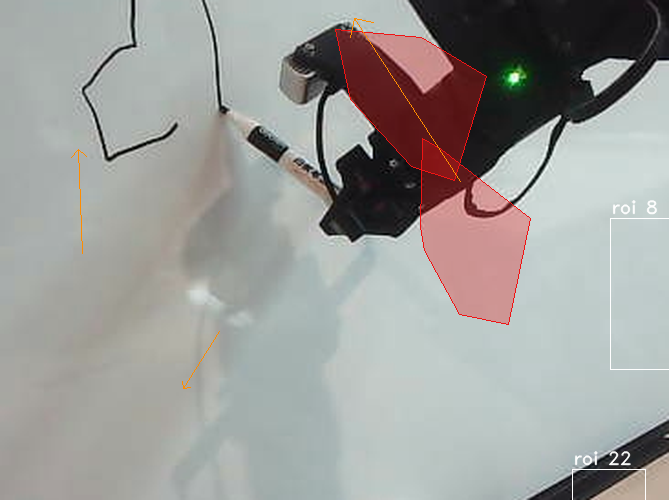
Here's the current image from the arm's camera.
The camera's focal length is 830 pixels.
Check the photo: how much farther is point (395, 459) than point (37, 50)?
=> 20.8 cm
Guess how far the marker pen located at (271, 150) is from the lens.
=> 56.4 cm
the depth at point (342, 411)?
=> 68.2 cm
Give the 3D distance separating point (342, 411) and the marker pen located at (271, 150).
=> 23.8 cm
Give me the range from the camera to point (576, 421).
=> 84.3 cm
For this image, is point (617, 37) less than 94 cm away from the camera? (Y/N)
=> Y
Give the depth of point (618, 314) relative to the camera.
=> 85.0 cm
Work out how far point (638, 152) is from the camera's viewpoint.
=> 82.3 cm
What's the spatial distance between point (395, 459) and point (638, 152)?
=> 38.9 cm
